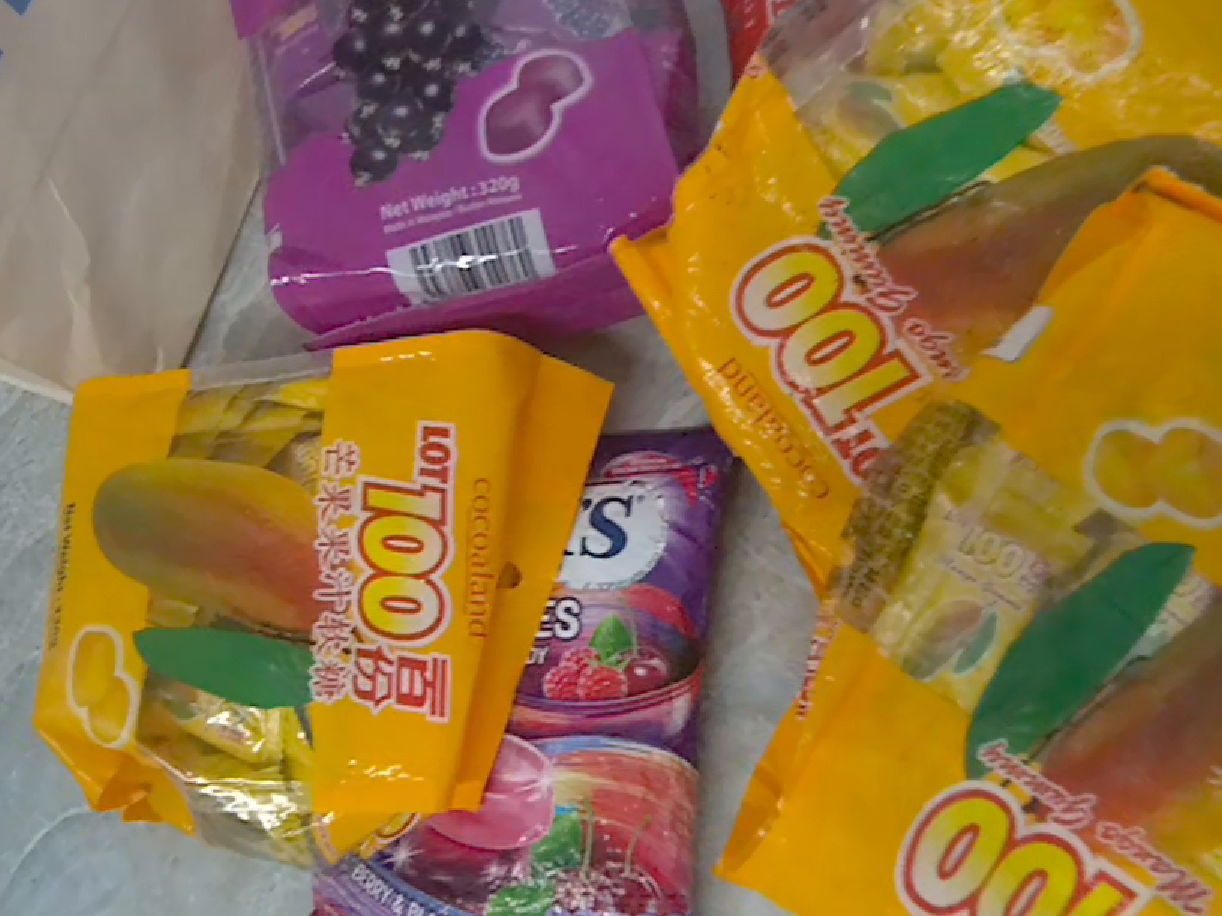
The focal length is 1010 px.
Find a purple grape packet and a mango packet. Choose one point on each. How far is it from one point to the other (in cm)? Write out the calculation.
Purple grape packet: pixel (471, 68), depth ≈ 31.2 cm
Mango packet: pixel (300, 582), depth ≈ 29.1 cm
Gap across the image ≈ 15.5 cm
Depth gap = 31.2 − 29.1 = 2.1 cm
Distance = √(gap across the image² + depth gap²) = √(15.5² + 2.1²) = 15.6 cm
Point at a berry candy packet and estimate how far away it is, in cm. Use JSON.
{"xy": [581, 781], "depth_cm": 28.0}
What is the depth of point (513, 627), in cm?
29.2
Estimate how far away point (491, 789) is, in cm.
27.8
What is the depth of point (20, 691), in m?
0.389
